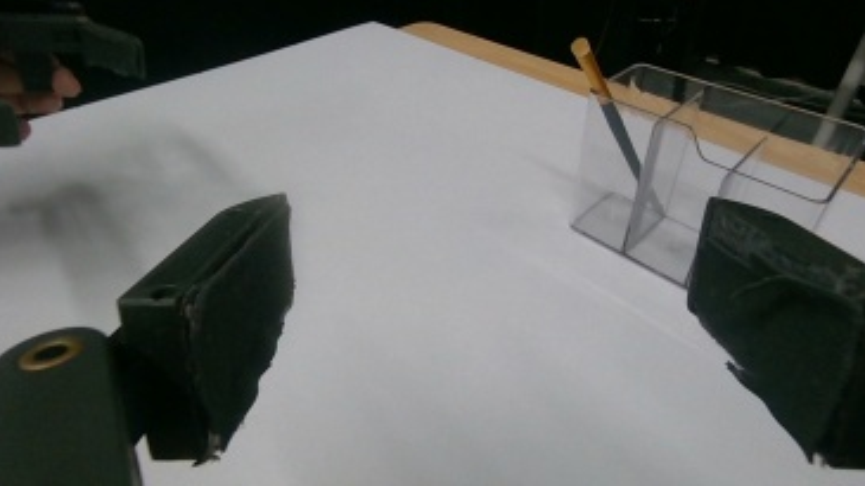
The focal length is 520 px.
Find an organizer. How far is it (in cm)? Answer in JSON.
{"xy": [728, 145], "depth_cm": 30.0}
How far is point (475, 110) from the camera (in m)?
0.501
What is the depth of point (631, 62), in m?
1.687
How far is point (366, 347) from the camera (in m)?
0.279
